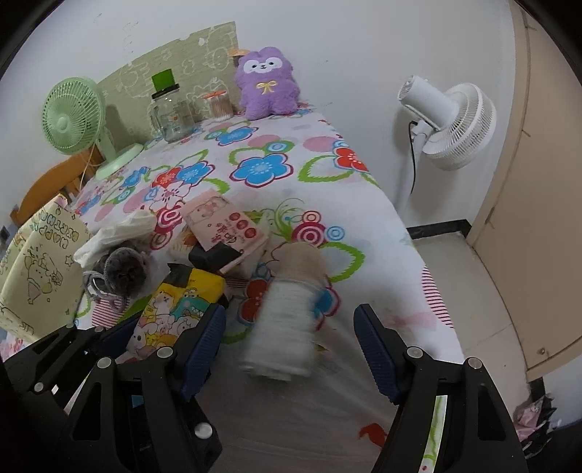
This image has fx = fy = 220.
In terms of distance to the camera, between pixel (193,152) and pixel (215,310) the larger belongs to pixel (193,152).
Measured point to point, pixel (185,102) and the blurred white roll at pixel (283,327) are 55.2cm apart.
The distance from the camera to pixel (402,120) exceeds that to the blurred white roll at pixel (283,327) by 47.3cm.
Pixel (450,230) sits 102.3cm from the camera.
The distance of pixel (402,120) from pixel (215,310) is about 77.5cm.
